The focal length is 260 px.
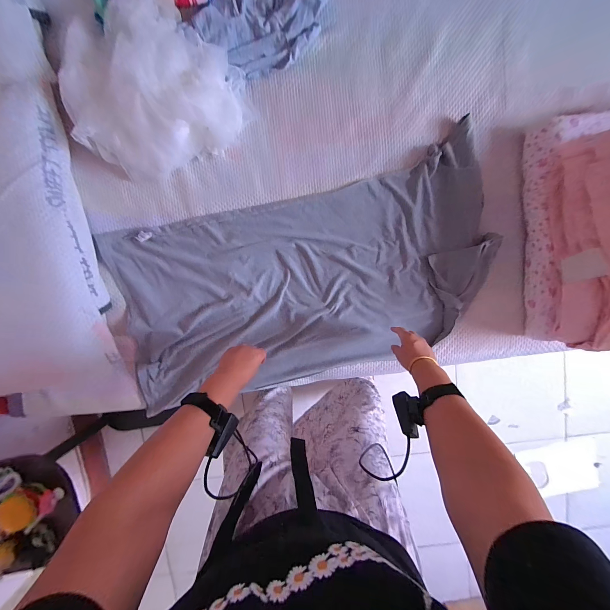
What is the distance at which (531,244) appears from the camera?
0.677 metres

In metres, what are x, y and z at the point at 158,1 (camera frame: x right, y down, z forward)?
(-0.317, -0.659, 0.558)

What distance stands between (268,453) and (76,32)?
3.429 feet

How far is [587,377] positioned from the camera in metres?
1.268

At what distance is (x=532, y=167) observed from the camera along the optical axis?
25.48 inches

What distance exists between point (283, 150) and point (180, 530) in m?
0.882

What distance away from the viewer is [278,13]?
61.5 cm

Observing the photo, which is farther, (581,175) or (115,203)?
(115,203)

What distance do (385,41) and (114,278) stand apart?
3.083 ft

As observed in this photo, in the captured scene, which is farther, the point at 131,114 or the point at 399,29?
the point at 399,29

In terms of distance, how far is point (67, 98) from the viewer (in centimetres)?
57.4

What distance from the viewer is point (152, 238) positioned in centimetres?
69.4

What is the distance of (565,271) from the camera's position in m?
0.609

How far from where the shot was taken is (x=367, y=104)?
2.202 ft

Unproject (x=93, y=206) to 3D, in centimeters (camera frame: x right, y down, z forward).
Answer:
(-55.4, -25.8, 67.3)

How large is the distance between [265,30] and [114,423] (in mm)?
1601

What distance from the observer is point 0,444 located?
2.739 feet

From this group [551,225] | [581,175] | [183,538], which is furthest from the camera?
[551,225]

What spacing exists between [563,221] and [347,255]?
51.0 centimetres

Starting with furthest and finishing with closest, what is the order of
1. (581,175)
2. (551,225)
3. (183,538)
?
(551,225)
(581,175)
(183,538)

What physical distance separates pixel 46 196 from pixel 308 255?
2.027 ft

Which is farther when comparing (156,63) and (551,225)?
(551,225)

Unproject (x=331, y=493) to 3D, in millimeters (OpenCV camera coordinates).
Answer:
(52, 374, 510)
